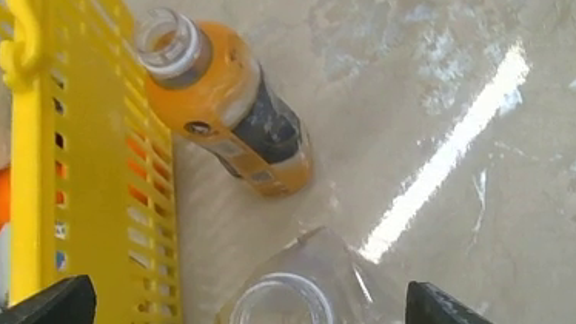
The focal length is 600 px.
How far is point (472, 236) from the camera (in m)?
0.429
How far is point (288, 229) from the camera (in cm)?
46.4
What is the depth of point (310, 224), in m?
0.460
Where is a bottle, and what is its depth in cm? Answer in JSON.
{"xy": [210, 91], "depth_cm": 30.2}
